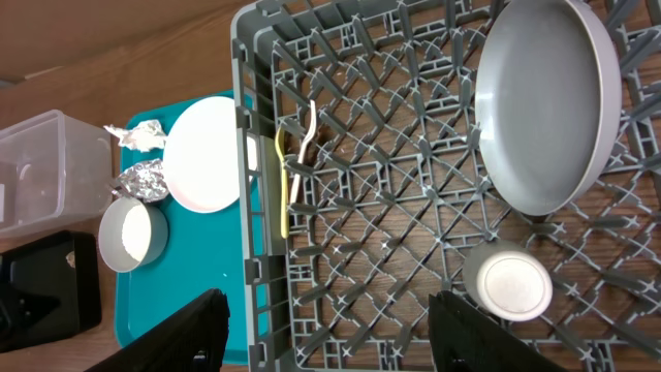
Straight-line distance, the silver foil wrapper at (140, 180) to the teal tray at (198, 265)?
17.6 centimeters.
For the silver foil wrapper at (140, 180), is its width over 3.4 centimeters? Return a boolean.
True
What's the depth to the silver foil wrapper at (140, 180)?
56.0 centimeters.
